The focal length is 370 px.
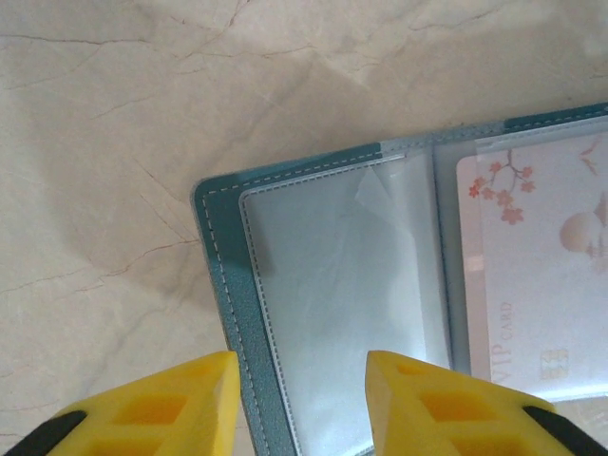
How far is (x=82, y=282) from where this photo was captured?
0.141 m

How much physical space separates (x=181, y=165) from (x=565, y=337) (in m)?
0.141

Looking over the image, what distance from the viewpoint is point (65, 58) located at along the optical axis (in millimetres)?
120

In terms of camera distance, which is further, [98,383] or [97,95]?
[98,383]

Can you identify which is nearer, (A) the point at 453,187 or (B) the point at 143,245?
(A) the point at 453,187

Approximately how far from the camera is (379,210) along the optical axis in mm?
122

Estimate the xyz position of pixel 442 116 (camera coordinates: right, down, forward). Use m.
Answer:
(0.046, -0.036, 0.119)

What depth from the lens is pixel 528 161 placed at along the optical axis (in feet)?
0.355

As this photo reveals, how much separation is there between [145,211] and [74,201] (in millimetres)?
26

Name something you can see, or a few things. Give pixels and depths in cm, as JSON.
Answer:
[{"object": "pale credit card", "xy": [532, 275], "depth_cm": 11.7}]

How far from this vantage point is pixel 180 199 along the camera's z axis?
5.13 inches

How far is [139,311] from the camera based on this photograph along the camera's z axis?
143 mm

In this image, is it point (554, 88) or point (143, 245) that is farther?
point (143, 245)

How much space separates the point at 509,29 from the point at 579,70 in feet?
0.083

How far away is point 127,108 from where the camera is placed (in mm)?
123

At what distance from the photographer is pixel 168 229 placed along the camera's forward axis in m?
0.133

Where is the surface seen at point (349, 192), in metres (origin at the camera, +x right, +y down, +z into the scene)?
(0.016, -0.012, 0.119)

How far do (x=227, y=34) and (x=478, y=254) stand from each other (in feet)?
0.342
